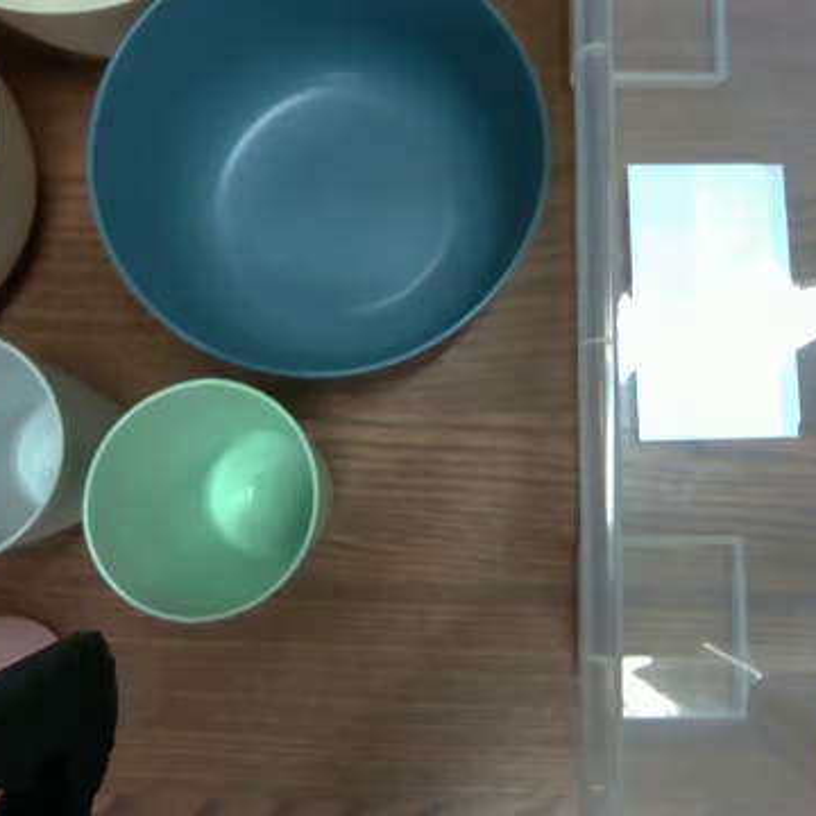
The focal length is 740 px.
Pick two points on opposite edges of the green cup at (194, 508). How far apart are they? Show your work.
Physical size ≈ 9.1 cm
Edge pixels: (115, 588), (288, 415)
Apparent size = √((288 − 115)² + (588 − 415)²) = 245 px
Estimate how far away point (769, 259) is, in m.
0.326
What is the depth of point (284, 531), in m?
0.314
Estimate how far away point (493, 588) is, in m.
0.317
